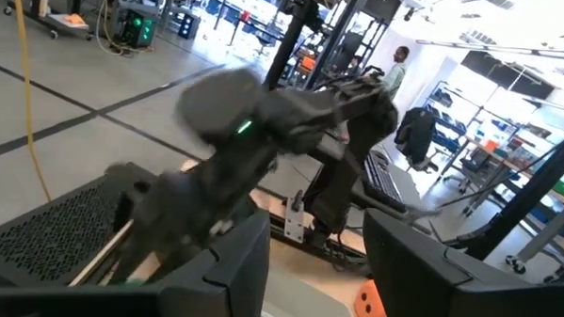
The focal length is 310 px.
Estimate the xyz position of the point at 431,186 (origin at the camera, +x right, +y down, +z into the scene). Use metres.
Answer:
(2.275, 0.431, 4.576)

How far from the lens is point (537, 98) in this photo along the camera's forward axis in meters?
4.532

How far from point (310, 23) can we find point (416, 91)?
15.609 ft

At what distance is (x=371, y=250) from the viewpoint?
0.095 meters

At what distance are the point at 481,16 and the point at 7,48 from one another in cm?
576.3

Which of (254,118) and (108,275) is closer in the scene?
(254,118)

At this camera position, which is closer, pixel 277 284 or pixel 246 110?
pixel 246 110

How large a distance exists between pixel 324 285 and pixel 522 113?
17.542ft

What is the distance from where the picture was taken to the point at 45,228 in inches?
31.55

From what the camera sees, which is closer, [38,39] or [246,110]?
[246,110]

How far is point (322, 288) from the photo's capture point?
25.81 inches

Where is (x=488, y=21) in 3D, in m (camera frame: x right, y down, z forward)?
(3.009, -2.005, 4.409)

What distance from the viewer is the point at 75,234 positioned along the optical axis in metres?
0.824

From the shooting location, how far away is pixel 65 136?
6.875 ft

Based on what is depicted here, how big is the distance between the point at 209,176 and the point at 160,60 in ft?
15.285

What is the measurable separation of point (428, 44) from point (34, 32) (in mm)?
5361

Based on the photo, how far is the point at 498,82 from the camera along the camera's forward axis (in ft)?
15.591

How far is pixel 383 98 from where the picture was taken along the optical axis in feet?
1.565

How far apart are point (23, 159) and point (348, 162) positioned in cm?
198.9

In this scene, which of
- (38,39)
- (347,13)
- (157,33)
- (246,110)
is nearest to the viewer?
(246,110)

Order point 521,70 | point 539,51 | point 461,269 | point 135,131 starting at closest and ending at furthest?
point 461,269, point 135,131, point 539,51, point 521,70

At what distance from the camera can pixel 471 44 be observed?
15.579 ft

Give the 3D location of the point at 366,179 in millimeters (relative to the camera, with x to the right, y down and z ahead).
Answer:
(307, 75, 1098)
